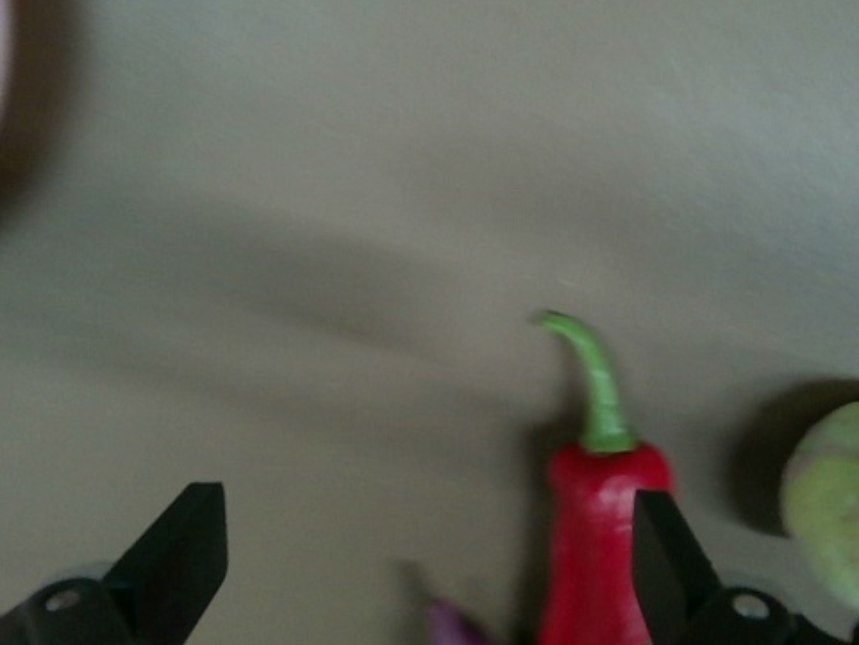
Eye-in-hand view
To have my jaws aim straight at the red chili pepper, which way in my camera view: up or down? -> Down
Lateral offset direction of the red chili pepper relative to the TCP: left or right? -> Right
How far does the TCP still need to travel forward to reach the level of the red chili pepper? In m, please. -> 0.066 m
